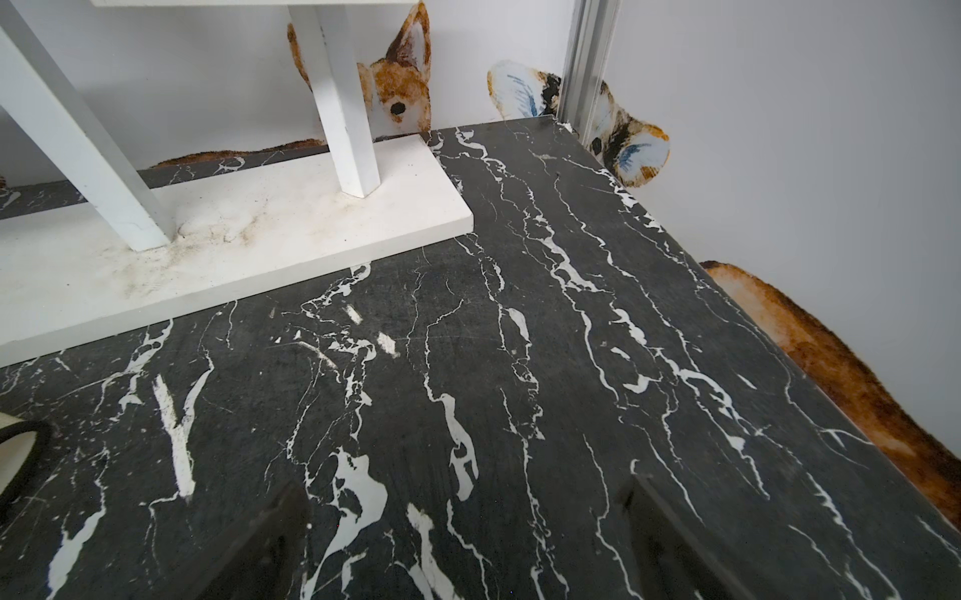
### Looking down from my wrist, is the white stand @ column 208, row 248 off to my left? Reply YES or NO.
YES

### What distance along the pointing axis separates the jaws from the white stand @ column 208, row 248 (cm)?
18.0

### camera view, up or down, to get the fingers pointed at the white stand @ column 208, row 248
up

